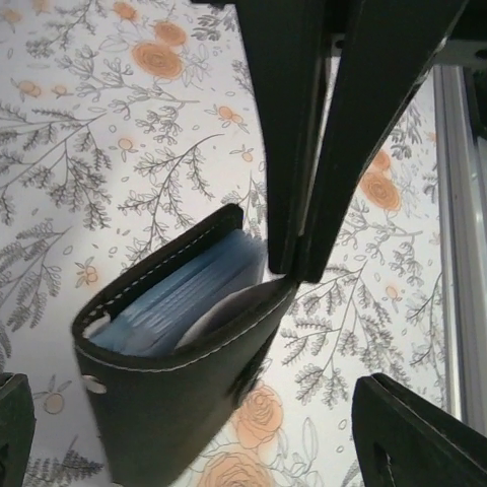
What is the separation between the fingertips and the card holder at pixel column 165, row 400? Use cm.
about 1.5 centimeters
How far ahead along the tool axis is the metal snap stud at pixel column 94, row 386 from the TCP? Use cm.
about 1.1 centimeters
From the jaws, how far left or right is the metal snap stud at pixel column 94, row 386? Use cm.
left: 2.5 centimeters
